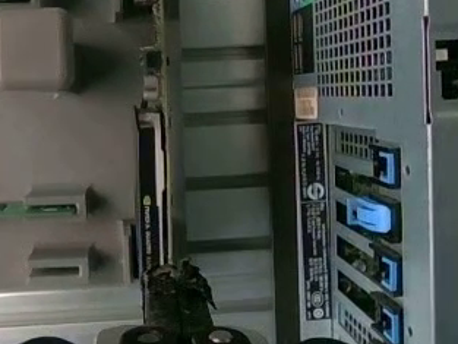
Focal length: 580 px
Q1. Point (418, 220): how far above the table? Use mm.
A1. Roughly 160 millimeters.

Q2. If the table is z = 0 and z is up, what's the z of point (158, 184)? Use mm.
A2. Roughly 81 millimeters.

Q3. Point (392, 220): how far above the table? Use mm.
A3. Roughly 143 millimeters.

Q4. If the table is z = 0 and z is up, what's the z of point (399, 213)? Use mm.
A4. Roughly 147 millimeters.

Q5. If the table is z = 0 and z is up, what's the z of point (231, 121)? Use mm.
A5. Roughly 0 millimeters.

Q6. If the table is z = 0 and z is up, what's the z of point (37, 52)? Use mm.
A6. Roughly 146 millimeters.

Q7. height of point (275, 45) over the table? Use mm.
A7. Roughly 15 millimeters.

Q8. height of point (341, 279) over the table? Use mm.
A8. Roughly 30 millimeters.

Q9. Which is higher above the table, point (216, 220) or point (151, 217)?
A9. Point (151, 217).

